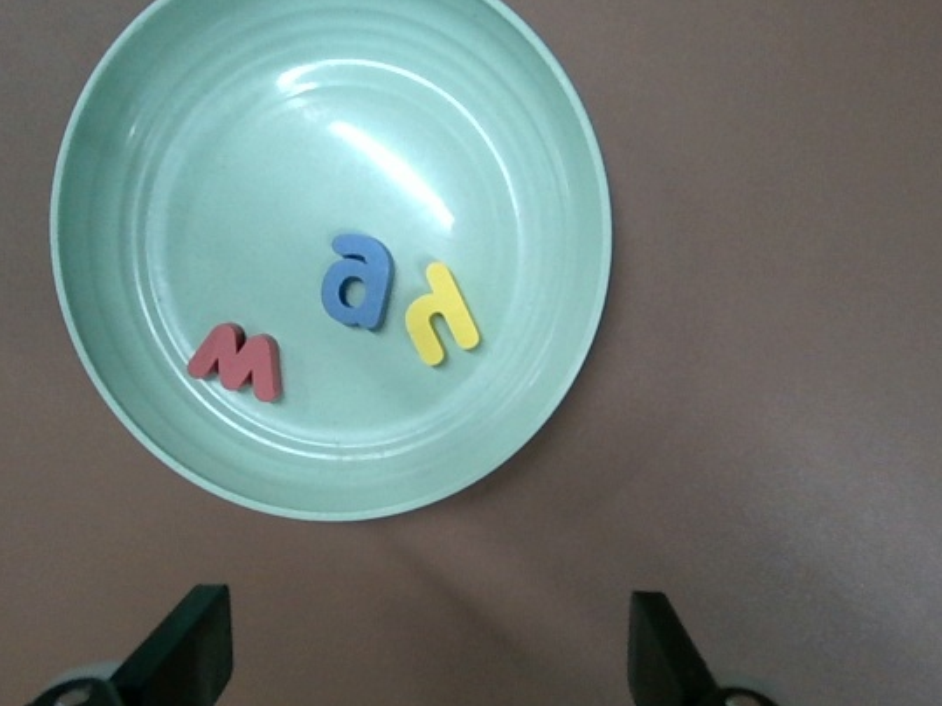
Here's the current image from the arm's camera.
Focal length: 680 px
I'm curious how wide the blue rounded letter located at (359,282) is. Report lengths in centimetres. about 2.5 cm
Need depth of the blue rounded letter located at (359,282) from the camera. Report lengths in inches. about 10.0 in
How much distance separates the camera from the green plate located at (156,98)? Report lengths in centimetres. about 24.8 cm
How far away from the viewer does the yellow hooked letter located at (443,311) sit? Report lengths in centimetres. about 24.9 cm
